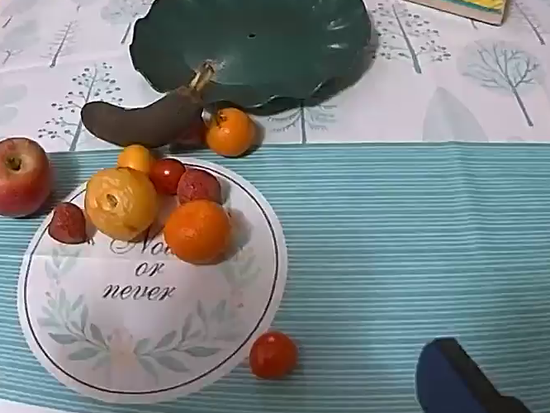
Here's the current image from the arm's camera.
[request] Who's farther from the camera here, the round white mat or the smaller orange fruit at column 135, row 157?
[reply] The smaller orange fruit
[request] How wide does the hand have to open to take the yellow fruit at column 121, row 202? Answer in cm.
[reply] 5 cm
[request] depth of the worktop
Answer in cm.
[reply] 34 cm
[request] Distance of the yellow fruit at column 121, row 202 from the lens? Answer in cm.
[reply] 35 cm
